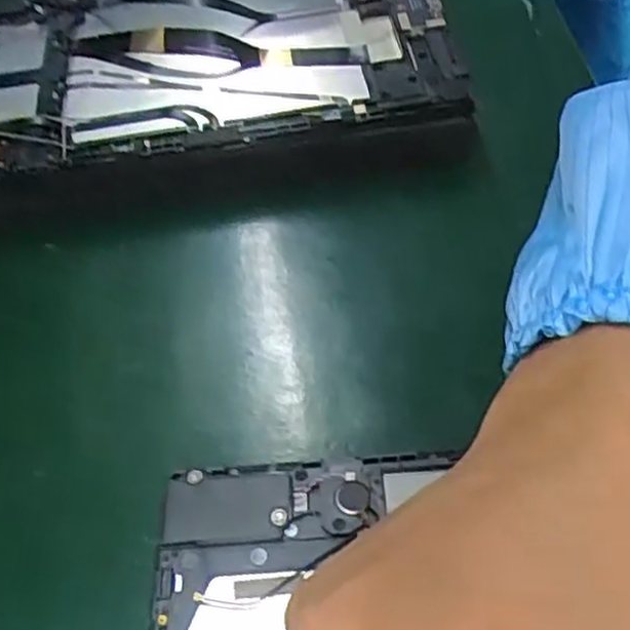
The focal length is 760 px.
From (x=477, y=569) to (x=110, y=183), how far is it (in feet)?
0.80

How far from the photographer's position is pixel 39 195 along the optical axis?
32.7cm

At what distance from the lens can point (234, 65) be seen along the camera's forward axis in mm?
355

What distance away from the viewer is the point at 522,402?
185 millimetres

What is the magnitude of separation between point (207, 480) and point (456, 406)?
0.312 ft

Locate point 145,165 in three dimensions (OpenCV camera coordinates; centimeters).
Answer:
(-7.2, -6.3, 32.5)

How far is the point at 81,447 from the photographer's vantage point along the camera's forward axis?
0.37 metres

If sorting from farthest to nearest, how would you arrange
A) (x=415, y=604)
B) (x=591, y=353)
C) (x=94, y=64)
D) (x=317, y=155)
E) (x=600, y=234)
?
(x=94, y=64) > (x=317, y=155) > (x=600, y=234) > (x=591, y=353) > (x=415, y=604)

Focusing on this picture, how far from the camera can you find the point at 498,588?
0.14 m

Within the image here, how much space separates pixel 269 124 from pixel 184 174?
1.66 inches

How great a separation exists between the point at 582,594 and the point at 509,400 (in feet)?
0.20

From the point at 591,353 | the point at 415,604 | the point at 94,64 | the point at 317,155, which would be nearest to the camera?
the point at 415,604

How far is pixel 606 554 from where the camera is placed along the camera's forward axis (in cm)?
14.4

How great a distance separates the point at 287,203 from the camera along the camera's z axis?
0.34 meters

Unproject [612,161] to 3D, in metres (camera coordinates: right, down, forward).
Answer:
(0.084, -0.043, 0.215)

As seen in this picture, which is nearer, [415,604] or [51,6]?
[415,604]

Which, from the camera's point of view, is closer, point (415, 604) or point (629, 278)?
point (415, 604)

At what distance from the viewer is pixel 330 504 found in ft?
0.73

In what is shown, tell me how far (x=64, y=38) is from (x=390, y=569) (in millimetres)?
330

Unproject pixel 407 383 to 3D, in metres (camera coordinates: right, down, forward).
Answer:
(0.034, 0.025, 0.281)

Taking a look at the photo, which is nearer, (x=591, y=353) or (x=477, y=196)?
(x=591, y=353)

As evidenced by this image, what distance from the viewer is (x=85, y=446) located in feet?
1.21
